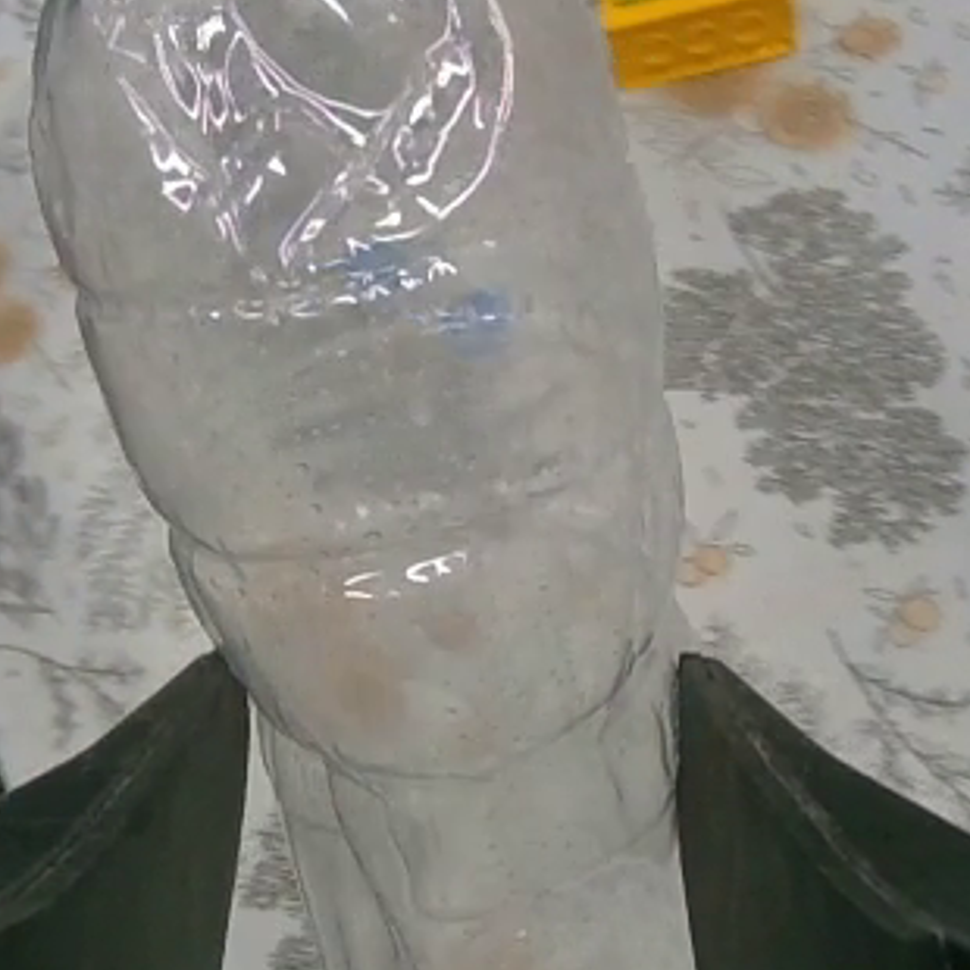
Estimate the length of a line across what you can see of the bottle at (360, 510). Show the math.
Real size ≈ 5.3 cm
Endpoints: (173, 555), (670, 438)
Size in pixels = sqrt((670 - 173)^2 + (555 - 438)^2) = 511 px
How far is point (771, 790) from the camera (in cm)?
10.1
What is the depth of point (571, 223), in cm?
11.8
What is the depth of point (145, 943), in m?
0.100
